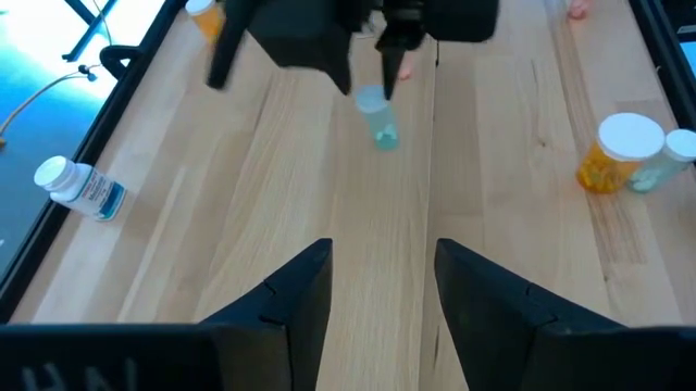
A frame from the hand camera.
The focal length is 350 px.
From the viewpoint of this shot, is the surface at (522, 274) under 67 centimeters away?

yes

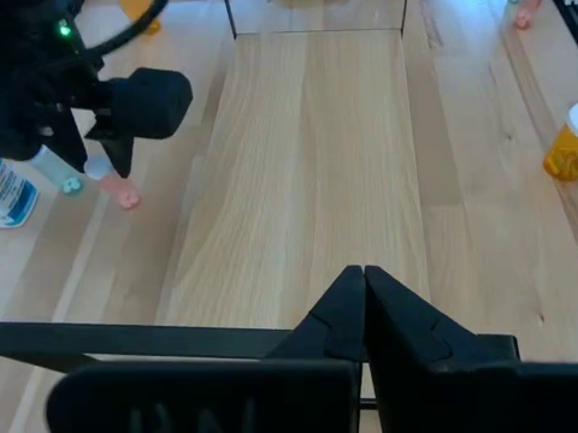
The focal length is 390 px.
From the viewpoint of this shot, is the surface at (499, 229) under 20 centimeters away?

no

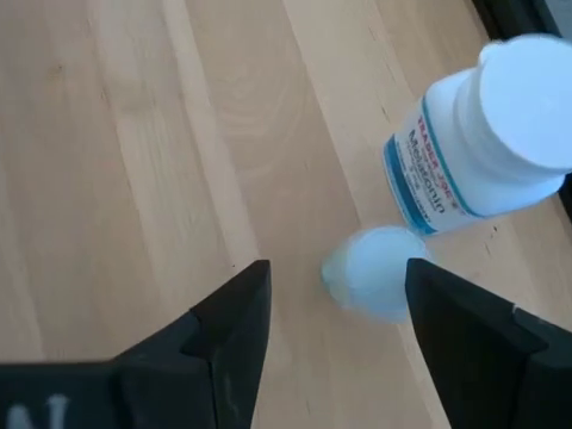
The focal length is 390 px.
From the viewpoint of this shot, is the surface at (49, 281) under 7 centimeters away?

no

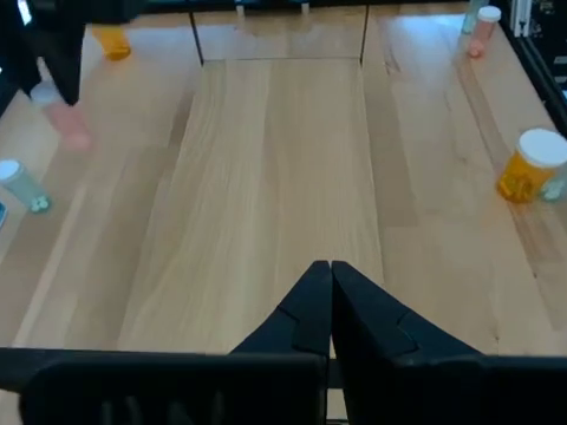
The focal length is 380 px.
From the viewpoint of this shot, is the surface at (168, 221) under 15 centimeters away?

no

